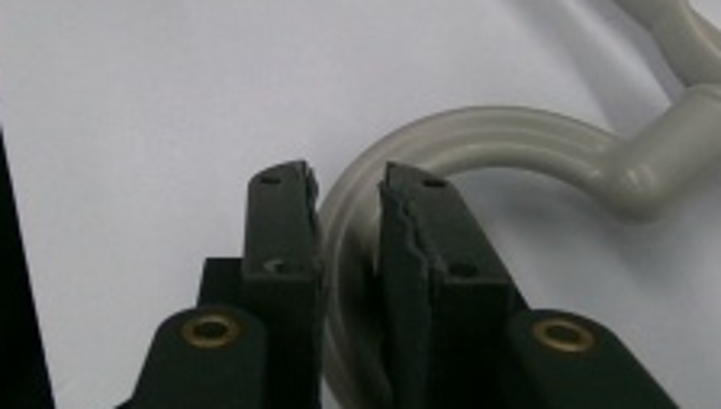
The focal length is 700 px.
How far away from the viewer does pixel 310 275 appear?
0.248ft

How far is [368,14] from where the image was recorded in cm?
15.5

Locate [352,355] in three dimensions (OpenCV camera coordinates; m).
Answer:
(-0.001, 0.021, 0.097)

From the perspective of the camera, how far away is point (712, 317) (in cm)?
13.5

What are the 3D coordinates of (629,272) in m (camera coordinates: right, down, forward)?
(0.049, 0.012, 0.137)

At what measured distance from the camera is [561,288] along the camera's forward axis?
134mm

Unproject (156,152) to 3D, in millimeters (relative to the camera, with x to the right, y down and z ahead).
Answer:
(-43, -11, 141)

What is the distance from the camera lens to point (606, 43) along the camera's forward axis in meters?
0.15

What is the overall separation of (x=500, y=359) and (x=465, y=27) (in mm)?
98

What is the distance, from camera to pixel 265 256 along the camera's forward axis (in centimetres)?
7.9

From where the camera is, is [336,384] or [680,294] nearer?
[336,384]

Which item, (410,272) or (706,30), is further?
(706,30)

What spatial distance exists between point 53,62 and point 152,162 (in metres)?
0.04

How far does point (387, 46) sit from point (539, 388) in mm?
101

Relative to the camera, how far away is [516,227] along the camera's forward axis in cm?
12.5

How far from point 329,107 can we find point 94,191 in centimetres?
5.2

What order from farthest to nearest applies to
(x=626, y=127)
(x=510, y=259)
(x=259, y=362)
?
1. (x=626, y=127)
2. (x=510, y=259)
3. (x=259, y=362)

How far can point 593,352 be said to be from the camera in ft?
0.23

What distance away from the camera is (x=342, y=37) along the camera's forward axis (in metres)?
0.15

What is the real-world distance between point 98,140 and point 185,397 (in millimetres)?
96

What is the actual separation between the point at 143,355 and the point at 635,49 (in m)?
0.12

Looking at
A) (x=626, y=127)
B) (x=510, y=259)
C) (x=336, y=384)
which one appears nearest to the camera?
(x=336, y=384)
